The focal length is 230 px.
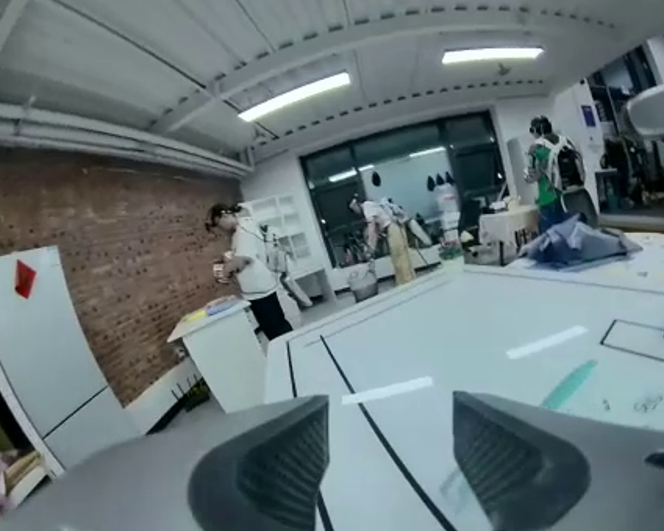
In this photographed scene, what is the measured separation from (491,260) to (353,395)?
11.289 feet

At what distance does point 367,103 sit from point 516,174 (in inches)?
104.83

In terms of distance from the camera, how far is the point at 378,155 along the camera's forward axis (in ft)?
12.69

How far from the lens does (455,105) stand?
3.10 metres

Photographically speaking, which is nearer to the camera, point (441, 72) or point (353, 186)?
point (441, 72)

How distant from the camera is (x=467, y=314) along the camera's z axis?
0.36 m

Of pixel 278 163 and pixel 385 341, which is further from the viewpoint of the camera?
pixel 278 163

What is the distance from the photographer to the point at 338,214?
418.1 centimetres

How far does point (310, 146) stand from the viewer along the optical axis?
3.72m

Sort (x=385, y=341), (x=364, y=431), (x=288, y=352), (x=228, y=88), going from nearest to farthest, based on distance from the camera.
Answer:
1. (x=364, y=431)
2. (x=385, y=341)
3. (x=288, y=352)
4. (x=228, y=88)

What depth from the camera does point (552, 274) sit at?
0.36 metres

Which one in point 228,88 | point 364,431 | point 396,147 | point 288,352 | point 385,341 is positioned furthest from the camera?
point 396,147

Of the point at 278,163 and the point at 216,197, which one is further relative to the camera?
the point at 278,163

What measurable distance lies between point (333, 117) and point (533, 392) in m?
4.21

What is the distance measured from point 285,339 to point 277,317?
159.7cm

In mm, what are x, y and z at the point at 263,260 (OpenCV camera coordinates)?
(-594, -50, 2081)

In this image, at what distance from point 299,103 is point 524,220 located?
314.3 centimetres

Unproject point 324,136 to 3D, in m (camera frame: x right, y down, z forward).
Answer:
(-0.193, -2.060, 3.626)

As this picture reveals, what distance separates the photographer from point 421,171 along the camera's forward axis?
12.315ft

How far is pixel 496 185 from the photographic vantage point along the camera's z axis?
342.4 cm

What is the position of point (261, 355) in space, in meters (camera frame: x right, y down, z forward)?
(-0.540, 0.653, 1.712)

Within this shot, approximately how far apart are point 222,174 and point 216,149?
1.267ft

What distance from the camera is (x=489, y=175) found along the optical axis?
11.236ft
